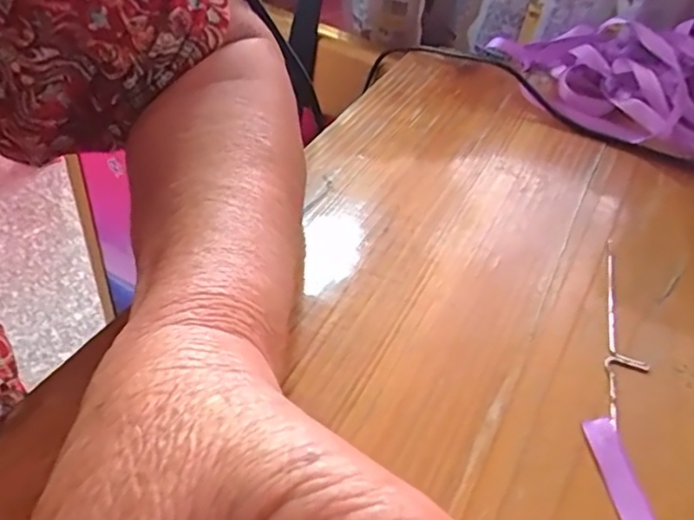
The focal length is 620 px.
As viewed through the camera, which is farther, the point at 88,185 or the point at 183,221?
the point at 88,185

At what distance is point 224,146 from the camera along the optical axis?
21.1 centimetres

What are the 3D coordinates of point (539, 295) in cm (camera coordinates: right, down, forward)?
(8.1, 1.5, 25.9)

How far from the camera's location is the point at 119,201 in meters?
0.810

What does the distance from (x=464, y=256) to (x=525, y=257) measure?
0.027 m

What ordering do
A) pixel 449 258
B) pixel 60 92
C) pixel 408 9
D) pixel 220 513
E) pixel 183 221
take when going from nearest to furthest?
pixel 220 513 → pixel 183 221 → pixel 60 92 → pixel 449 258 → pixel 408 9

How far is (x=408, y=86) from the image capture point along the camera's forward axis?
0.397 m

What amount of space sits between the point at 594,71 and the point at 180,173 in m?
0.294

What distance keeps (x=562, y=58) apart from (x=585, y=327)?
236 millimetres

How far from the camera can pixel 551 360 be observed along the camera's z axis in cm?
23.4

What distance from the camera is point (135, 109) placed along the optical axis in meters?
0.247

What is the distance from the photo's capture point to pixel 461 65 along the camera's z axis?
1.361ft

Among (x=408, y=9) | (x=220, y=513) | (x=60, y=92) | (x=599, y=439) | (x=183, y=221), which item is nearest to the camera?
(x=220, y=513)

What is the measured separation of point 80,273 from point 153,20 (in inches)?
44.74

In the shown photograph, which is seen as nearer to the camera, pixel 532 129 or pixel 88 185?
pixel 532 129

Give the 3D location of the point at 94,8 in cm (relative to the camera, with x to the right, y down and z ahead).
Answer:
(-8.4, -8.4, 21.1)

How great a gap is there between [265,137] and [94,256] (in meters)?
0.757

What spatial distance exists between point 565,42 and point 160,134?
32.9 centimetres

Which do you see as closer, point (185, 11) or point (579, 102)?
point (185, 11)

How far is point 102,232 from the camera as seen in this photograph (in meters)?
0.853

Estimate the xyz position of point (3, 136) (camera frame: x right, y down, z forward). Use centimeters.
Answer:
(-12.9, -4.6, 23.6)

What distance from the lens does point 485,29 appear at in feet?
1.592

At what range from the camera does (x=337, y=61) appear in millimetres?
504
